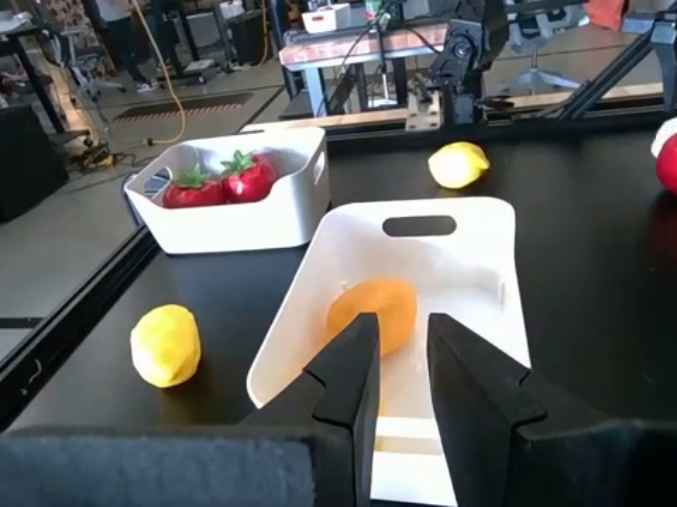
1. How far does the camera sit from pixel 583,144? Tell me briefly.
The z-distance from the camera to pixel 583,144 is 56 cm.
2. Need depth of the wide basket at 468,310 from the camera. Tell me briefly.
The camera is separated from the wide basket at 468,310 by 35 cm.
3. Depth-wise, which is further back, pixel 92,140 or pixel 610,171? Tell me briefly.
Given pixel 92,140 and pixel 610,171, the farther one from the lens is pixel 92,140.
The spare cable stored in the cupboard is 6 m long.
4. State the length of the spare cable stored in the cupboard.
The spare cable is 6 m long.
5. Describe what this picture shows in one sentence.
A black gripper is poised over a white bin holding an orange item on a dark table, with another white bin of red tomato-like items, two yellow lemon-like items and a red round item nearby, and a cluttered workspace behind.
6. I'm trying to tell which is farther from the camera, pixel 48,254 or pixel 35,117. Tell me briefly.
Of pixel 48,254 and pixel 35,117, the more distant from the viewpoint is pixel 35,117.
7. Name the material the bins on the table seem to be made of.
White plastic
